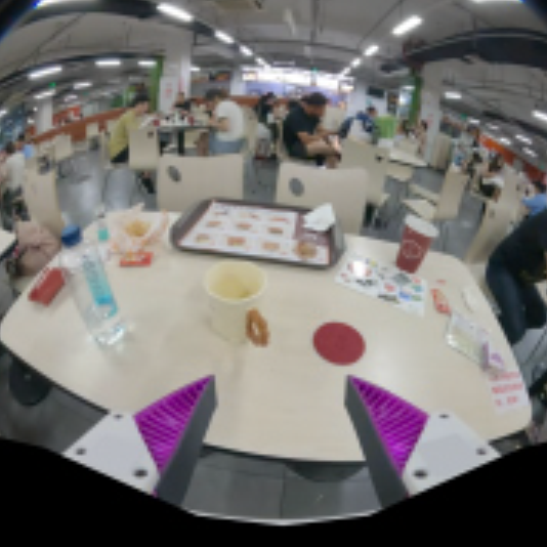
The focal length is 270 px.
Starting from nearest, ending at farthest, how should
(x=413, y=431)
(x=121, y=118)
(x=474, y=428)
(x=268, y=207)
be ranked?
(x=413, y=431)
(x=474, y=428)
(x=268, y=207)
(x=121, y=118)

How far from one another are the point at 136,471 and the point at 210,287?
343mm

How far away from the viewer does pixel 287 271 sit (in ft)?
1.90

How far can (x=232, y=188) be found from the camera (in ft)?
3.12

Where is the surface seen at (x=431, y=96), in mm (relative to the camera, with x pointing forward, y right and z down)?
(4623, 3847, -4450)

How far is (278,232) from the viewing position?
69.4 cm

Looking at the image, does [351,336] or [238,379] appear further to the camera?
[351,336]

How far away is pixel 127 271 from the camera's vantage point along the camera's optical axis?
0.53 m

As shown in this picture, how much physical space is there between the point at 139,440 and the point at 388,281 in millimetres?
603

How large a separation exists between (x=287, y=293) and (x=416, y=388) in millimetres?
300

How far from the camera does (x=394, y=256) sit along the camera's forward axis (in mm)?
671

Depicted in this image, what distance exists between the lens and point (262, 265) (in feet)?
1.93

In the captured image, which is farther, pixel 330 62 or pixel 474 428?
pixel 330 62

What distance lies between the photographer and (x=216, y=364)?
1.258 ft

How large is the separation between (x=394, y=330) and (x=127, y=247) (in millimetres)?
608

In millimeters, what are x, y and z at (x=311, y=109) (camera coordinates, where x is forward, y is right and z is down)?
(2330, 370, -1669)

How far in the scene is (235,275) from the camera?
0.43 m

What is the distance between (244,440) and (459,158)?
7477 millimetres

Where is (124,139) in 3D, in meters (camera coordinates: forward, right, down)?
(2.280, -1.611, -1.440)

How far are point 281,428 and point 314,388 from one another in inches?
3.22

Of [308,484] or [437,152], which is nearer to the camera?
[308,484]

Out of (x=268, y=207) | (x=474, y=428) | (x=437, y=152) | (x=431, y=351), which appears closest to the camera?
(x=474, y=428)

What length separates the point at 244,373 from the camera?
37.6 cm
